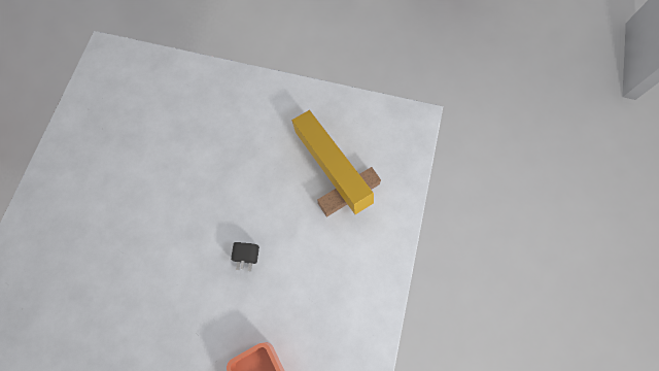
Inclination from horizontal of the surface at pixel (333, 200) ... 1°
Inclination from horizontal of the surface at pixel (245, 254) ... 2°
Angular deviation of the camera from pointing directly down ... 18°
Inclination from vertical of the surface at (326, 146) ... 79°
